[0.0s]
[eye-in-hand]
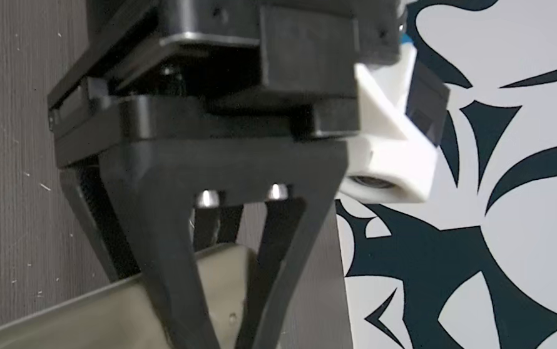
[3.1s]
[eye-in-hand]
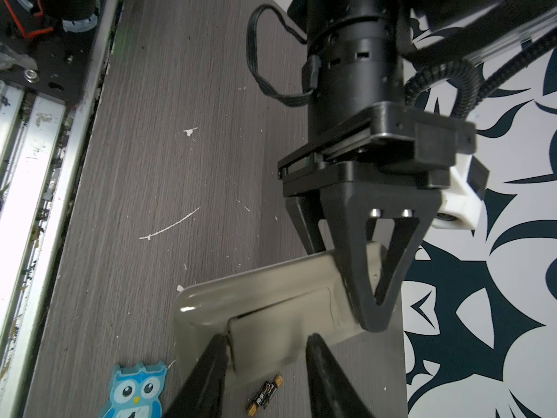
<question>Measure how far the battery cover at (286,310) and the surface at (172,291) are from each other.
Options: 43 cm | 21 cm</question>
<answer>21 cm</answer>
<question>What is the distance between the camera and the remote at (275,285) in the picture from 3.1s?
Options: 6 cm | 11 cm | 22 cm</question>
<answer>11 cm</answer>
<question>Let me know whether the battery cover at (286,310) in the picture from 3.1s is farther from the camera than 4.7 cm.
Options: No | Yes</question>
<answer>Yes</answer>
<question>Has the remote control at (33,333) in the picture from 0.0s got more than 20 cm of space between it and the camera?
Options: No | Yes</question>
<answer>No</answer>
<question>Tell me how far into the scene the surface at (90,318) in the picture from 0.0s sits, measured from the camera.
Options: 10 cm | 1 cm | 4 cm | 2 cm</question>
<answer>10 cm</answer>
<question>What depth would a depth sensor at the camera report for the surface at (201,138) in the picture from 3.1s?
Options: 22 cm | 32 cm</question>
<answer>32 cm</answer>
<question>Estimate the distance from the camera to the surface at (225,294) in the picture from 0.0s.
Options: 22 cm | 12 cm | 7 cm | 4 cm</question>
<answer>12 cm</answer>
